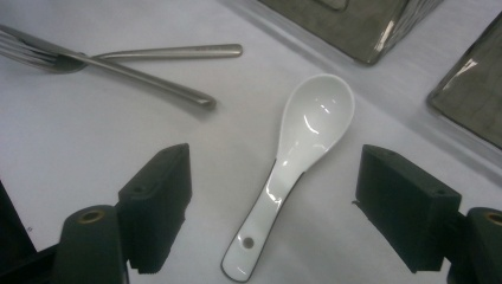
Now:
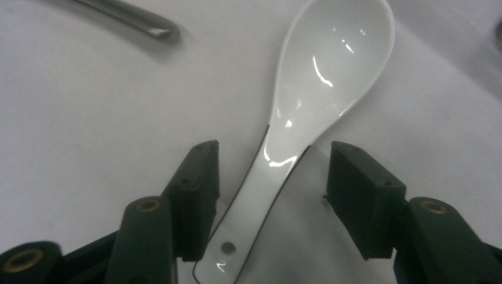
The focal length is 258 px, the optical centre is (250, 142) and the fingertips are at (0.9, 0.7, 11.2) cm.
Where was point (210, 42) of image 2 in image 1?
[236, 109]
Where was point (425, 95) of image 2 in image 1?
[383, 141]
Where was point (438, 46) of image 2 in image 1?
[388, 111]
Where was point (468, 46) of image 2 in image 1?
[408, 111]
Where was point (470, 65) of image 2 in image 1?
[412, 123]
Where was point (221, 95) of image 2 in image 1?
[243, 142]
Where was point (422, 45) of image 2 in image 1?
[377, 110]
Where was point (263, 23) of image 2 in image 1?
[271, 97]
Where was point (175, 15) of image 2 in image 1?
[214, 93]
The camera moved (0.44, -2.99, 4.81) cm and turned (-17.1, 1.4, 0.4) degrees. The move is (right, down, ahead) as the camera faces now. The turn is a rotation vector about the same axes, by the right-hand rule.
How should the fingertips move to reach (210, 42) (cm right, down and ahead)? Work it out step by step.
Match in image 1: (236, 109)
Lens distortion: small, but there's too little parallax to triangulate reliably
Depth ≈ 12.7 cm
Right of the camera = (x - centre x) * depth / focal length = (210 - 250) * 12.7 / 258 = -2.0 cm
Down from the camera = (y - centre y) * depth / focal length = (42 - 142) * 12.7 / 258 = -4.9 cm
Offset = (right, down, depth) - fingertips = (-2.0, -4.9, 12.7) - (0.9, 0.7, 11.2) = (-2.9, -5.6, 1.5) cm
Between the fingers? no
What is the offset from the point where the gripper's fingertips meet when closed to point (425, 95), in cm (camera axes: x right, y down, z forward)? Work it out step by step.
Match in image 1: (383, 141)
Lens distortion: small
Without the rotation = (383, 141) rotated by (17.1, -1.4, -0.4) degrees = (381, 61)
Shift in x = 381 - 425 = -44 px
Pixels from centre = 381 - 250 = 131 px
Depth = (focal length * move right - pixels from centre * move ahead) / shift = (258 * 0.44 - 131 * 4.81) / (-44) = (113.52 - 630.11) / (-44) = -516.59 / (-44) = 11.7 cm
Right of the camera = (x - centre x) * depth / focal length = (425 - 250) * 11.7 / 258 = 7.9 cm
Down from the camera = (y - centre y) * depth / focal length = (95 - 142) * 11.7 / 258 = -2.1 cm
Offset = (right, down, depth) - fingertips = (7.9, -2.1, 11.7) - (0.9, 0.7, 11.2) = (7.0, -2.8, 0.5) cm
Between the fingers? no
